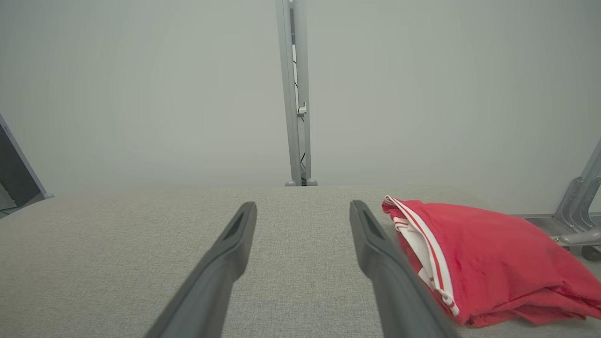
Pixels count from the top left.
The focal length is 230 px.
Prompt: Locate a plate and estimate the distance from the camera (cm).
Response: No plate in this image.

Prompt: Which one is less deep in the scene, pixel column 61, row 46 or pixel column 520, row 157?
Response: pixel column 61, row 46

Prompt: how much behind the red garment at column 488, row 260 is pixel column 253, row 19
Answer in cm. Roughly is fine.
Response: 39

